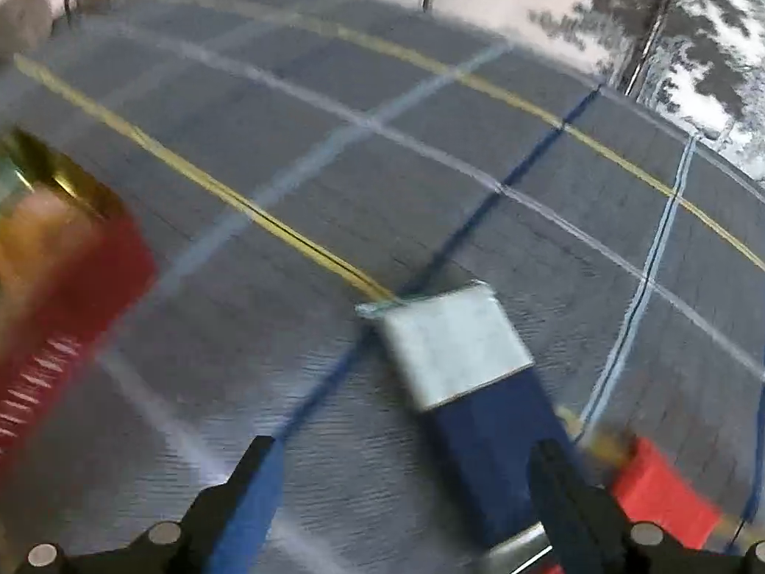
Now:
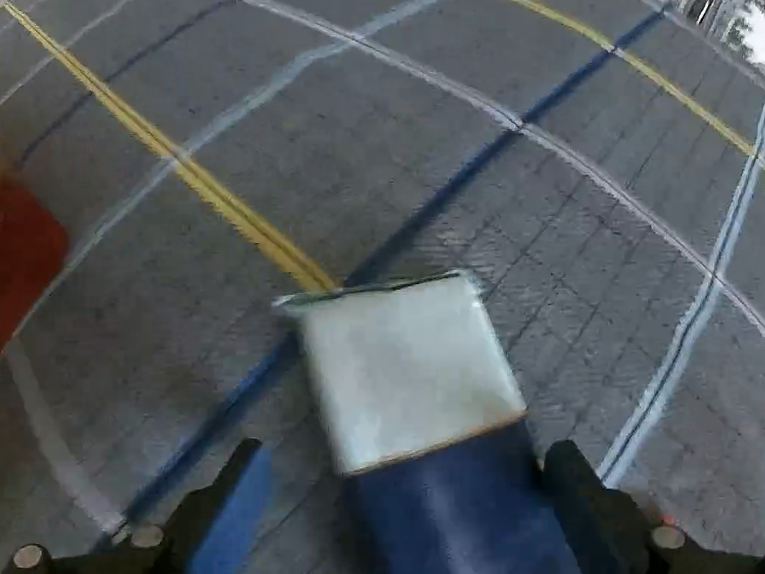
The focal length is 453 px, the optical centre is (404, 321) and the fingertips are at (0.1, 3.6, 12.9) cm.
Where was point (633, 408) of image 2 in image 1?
[603, 367]
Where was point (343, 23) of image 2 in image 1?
[359, 108]
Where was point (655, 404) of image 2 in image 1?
[616, 365]
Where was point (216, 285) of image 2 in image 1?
[303, 298]
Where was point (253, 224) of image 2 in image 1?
[324, 255]
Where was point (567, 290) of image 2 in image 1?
[547, 294]
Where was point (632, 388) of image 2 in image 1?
[600, 353]
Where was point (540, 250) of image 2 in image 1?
[526, 270]
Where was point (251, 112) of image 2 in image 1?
[302, 175]
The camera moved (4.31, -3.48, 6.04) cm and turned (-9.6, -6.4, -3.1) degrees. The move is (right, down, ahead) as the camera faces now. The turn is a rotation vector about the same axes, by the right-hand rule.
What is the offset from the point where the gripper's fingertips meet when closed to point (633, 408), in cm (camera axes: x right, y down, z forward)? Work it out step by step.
Match in image 1: (603, 367)
Lens distortion: significant, but it mostly cancels in the depth
With the camera's turn undone = (603, 367) rotated by (9.6, 6.4, 3.1) degrees = (665, 304)
Shift in y = 304 - 408 = -104 px
Pixels from centre = 304 - 321 = -17 px
Depth = (focal length * move down - pixels from centre * move ahead) / shift = (453 * (-3.48) - (-17) * 6.04) / (-104) = (-1576.44 - (-102.68)) / (-104) = -1473.76 / (-104) = 14.2 cm
Right of the camera ~ 8.0 cm
Down from the camera ~ 3.1 cm
From the fingertips = (right, down, depth) - fingertips = (8.0, 3.1, 14.2) - (0.1, 3.6, 12.9) = (7.9, -0.5, 1.3) cm
Would closing now pinch that exact spot? no
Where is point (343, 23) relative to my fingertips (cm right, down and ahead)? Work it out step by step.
Match in image 1: (359, 108)
Lens distortion: too large to triangulate
Estimated depth ~ 20.7 cm
Right of the camera ~ -3.4 cm
Down from the camera ~ -16.3 cm
From the fingertips = (right, down, depth) - fingertips = (-3.4, -16.3, 20.7) - (0.1, 3.6, 12.9) = (-3.5, -19.9, 7.8) cm
Would closing now pinch that exact spot? no
